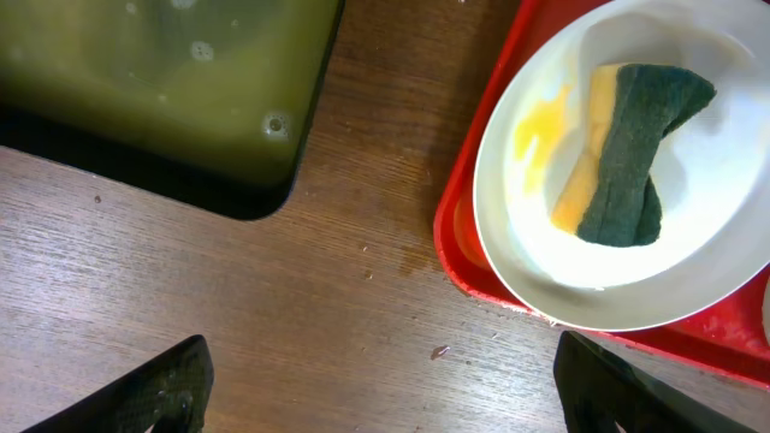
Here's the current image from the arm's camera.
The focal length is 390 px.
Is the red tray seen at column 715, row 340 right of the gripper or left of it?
Right.
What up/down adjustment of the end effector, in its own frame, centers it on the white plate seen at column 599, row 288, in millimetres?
Down by 80 millimetres.
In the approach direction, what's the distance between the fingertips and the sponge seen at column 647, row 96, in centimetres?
12.5 centimetres.
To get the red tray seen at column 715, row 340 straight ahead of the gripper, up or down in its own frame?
Down.
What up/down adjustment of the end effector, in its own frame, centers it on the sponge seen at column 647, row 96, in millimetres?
Up by 42 millimetres.
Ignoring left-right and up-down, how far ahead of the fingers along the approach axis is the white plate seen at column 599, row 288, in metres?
0.136 metres.
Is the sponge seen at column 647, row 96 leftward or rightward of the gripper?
Right.
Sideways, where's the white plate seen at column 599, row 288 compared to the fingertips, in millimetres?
Right by 139 millimetres.
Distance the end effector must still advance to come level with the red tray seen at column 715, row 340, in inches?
5.2 inches.
